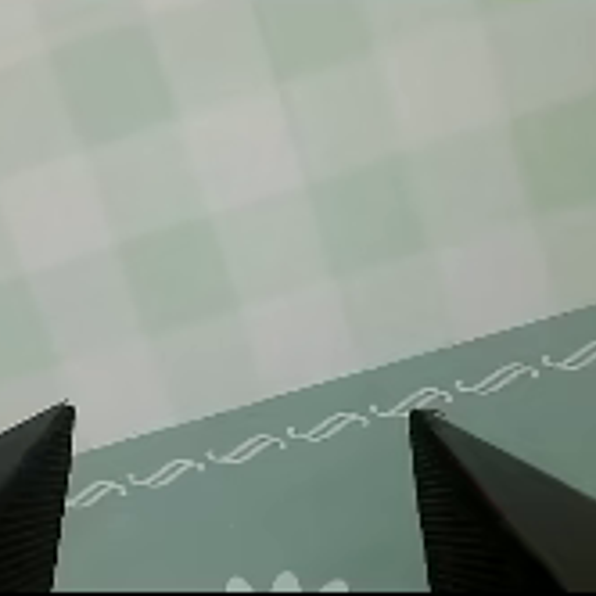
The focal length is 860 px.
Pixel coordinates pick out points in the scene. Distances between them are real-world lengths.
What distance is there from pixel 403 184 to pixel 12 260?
15.7 cm

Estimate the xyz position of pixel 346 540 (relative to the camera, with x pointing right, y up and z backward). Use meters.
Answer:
(0.020, -0.101, -0.358)

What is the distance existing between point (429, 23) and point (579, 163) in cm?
7.7

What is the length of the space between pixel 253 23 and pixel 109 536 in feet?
0.711

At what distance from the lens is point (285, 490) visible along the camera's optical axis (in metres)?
0.355

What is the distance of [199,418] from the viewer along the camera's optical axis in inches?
13.79

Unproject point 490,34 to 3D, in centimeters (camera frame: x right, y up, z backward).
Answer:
(7.0, 9.6, -32.0)

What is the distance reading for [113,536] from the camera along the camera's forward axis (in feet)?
1.185

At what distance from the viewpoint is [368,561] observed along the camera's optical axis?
0.360 m

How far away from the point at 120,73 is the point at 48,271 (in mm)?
82

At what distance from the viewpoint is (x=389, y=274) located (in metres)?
0.337

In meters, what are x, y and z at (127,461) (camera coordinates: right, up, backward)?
(-0.071, -0.068, -0.354)

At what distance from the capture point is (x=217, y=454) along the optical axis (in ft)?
1.157

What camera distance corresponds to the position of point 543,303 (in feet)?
1.110

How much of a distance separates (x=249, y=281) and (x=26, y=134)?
0.340 ft

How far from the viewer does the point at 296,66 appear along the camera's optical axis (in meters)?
0.323

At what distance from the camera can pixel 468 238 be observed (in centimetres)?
33.4

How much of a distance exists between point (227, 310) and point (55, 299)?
0.070m
